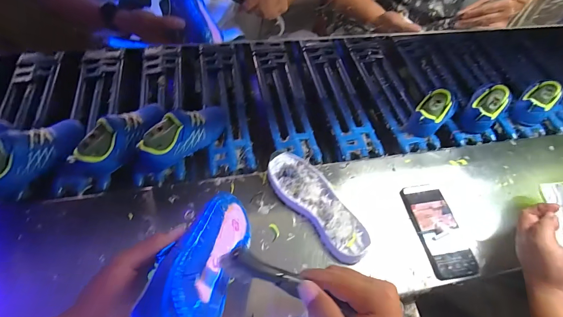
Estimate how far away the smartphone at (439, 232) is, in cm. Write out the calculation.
Opposite edges: (419, 185), (460, 277)
True span parallel to the image plane ≈ 17.2 cm
Span in pixels = √((460 - 419)² + (277 - 185)²) = 101 px
Focal length ≈ 290 px
Distance from the camera = focal length × true span / span in pixels = 290 × 17.2 / 101 = 49.4 cm
